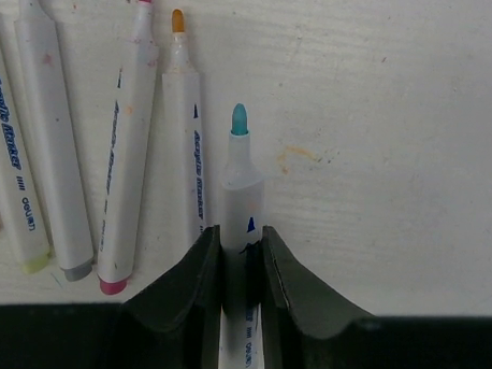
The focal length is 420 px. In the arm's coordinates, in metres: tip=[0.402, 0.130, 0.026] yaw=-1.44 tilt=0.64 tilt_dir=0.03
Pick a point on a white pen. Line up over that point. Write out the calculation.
White pen: at (35, 29)
Where the gripper would land: (239, 218)
Error right in the image ≈ -0.064 m
Error up in the image ≈ 0.064 m
Image right, in the arm's axes = (cos(yaw), sin(yaw)) = (cos(-1.44), sin(-1.44)) = (0.130, -0.991)
Image up, in the arm's axes = (-sin(yaw), cos(yaw)) = (0.991, 0.130)
Move = error right × image right + error up × image up = -0.064 × (0.130, -0.991) + 0.064 × (0.991, 0.130) = (0.055, 0.072) m
Target = tip + move = (0.402, 0.130) + (0.055, 0.072) = (0.457, 0.202) m
Distance to move = √(0.055² + 0.072²) = 0.091 m
Lined up before the move (within 0.02 m)? 0.091 ≥ 0.02, so no
